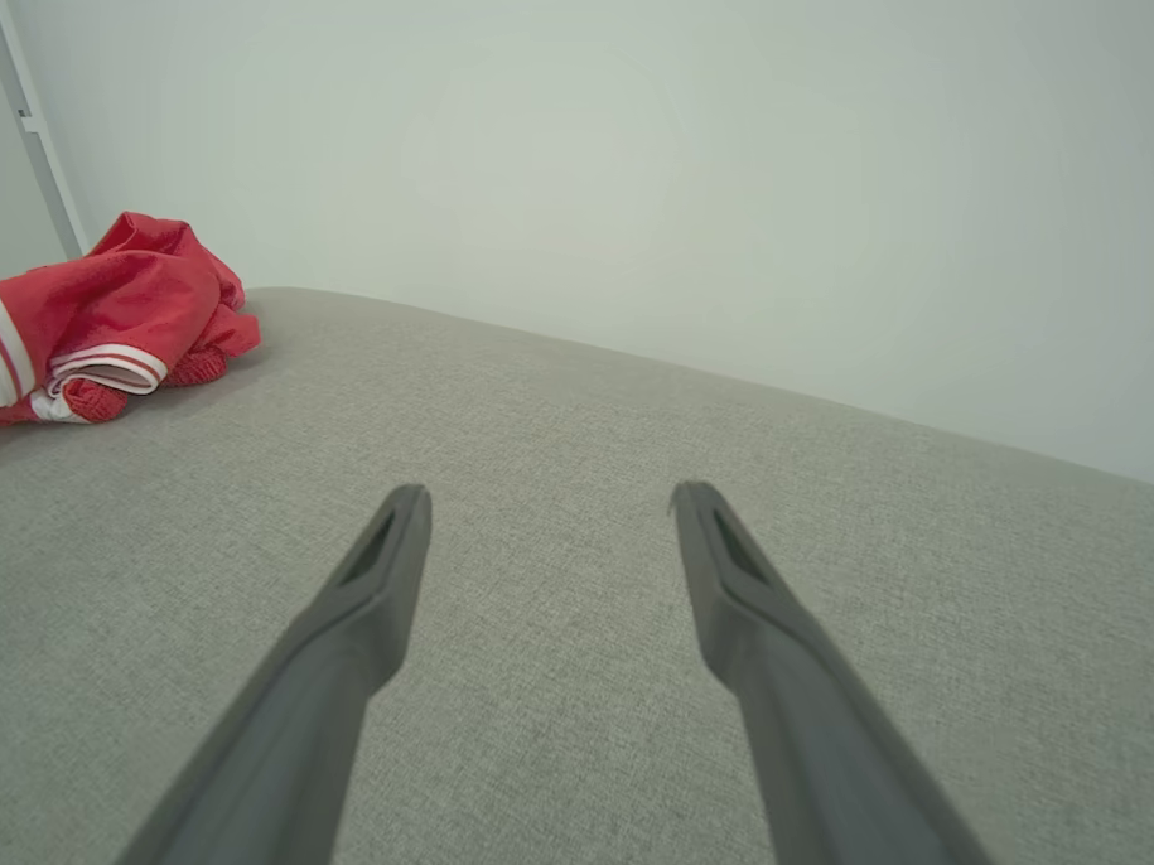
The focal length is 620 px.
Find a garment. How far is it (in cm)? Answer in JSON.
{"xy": [119, 323], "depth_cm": 36.4}
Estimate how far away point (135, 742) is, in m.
0.207
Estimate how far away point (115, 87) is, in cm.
83.6
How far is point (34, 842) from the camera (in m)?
0.187
